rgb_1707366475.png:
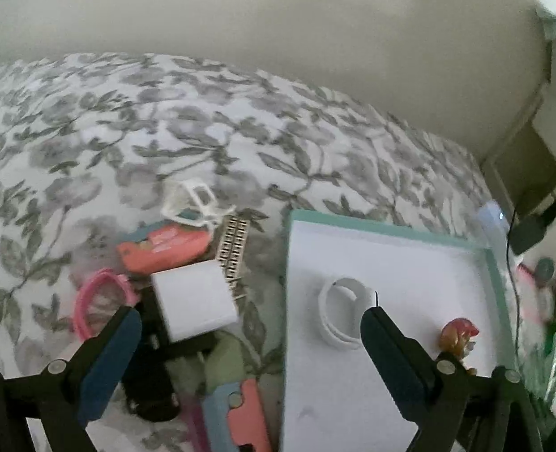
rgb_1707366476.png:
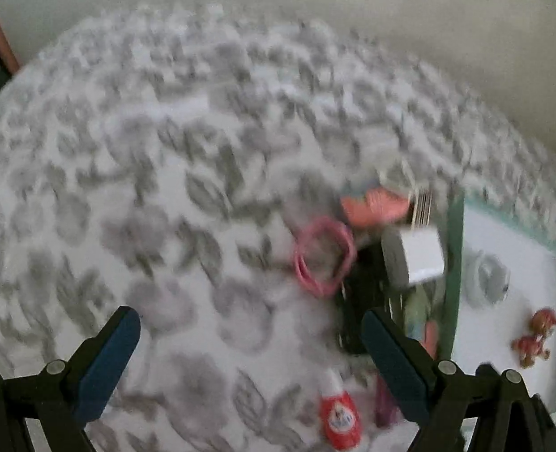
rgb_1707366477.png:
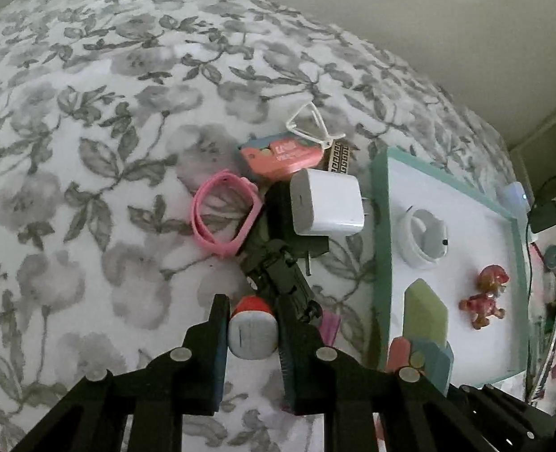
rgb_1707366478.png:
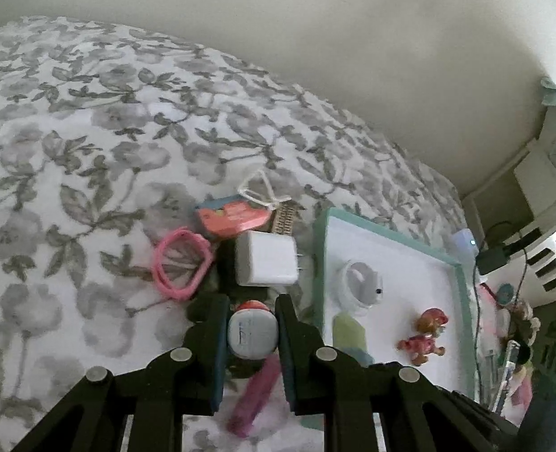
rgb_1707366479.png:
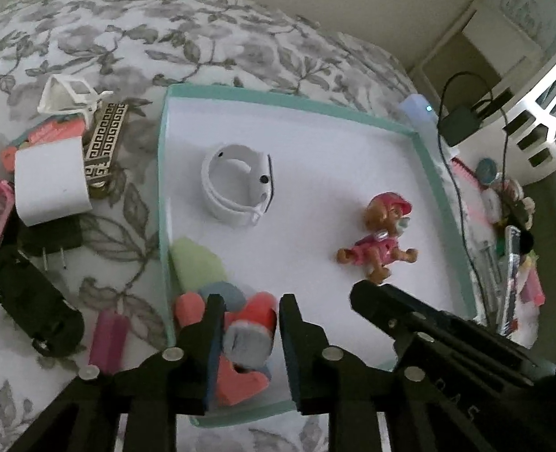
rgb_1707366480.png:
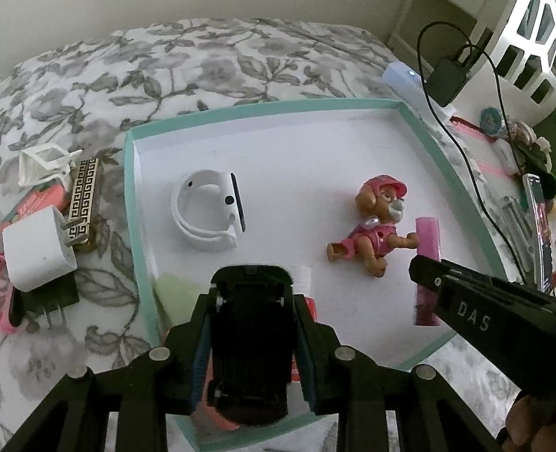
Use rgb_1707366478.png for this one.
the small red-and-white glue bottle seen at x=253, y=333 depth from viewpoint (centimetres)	10.1
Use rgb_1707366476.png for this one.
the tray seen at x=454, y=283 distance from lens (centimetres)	21.7
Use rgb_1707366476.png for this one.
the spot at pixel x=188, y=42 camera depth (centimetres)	35.3
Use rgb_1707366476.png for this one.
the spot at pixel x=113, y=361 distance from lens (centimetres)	7.3
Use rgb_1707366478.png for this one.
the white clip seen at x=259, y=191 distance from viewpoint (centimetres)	31.4
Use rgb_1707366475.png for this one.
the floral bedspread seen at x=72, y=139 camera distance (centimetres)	23.6
